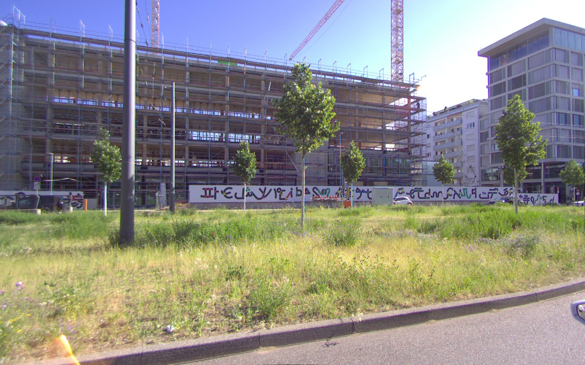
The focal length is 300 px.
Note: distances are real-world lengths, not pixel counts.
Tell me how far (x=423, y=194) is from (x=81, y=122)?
47044 millimetres

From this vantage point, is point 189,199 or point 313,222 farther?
point 189,199

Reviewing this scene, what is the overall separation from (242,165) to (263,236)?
52.1 feet

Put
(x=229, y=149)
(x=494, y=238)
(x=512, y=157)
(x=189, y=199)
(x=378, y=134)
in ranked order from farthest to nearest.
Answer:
1. (x=378, y=134)
2. (x=229, y=149)
3. (x=189, y=199)
4. (x=512, y=157)
5. (x=494, y=238)

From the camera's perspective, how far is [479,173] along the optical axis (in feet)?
259

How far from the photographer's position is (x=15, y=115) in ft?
114

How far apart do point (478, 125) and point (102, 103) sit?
83911mm

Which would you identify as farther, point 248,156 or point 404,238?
point 248,156

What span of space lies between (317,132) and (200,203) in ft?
96.3

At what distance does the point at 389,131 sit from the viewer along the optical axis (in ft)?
174

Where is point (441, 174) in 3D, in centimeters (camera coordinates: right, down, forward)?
(1465, -98, 2992)

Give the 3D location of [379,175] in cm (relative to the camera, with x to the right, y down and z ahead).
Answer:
(1478, -160, 5209)

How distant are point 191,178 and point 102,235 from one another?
3512 centimetres

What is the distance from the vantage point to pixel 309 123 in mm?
9176

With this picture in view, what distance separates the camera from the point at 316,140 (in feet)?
34.1

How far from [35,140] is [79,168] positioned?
9072mm

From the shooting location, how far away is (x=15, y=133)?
34.7m

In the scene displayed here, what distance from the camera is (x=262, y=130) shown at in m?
45.7

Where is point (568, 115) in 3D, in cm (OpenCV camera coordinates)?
(5520, -1354, 6052)

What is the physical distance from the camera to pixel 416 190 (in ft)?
144

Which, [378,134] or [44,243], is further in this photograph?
[378,134]

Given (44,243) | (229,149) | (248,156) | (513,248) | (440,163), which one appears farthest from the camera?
(229,149)

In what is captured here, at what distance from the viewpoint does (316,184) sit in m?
40.7
